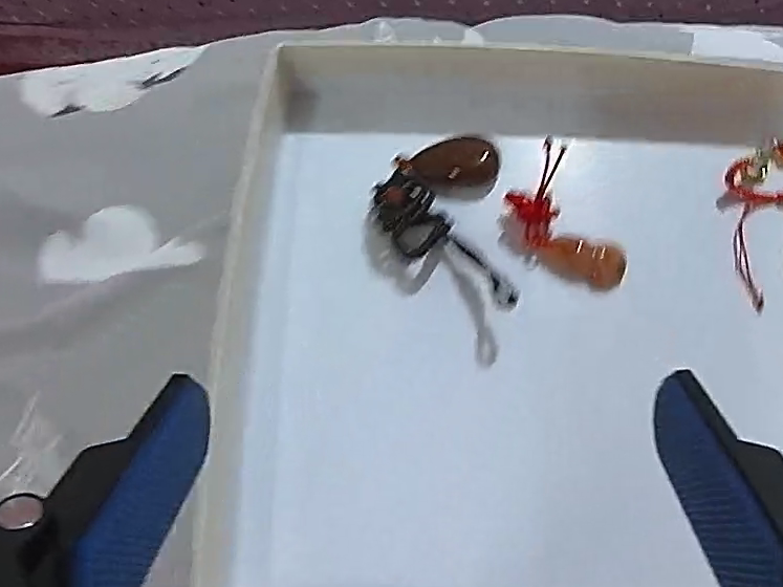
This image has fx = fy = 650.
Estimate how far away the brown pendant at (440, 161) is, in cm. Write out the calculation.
Actual size ≈ 4.3 cm
Endpoints: (397, 161), (499, 161)
Apparent size = 499 − 397 = 102 px
Distance from the camera = focal length × actual size ÷ apparent size = 650 × 4.3 ÷ 102 = 27.4 cm
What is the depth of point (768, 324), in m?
0.243
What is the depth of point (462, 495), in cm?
21.2
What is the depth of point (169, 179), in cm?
27.5
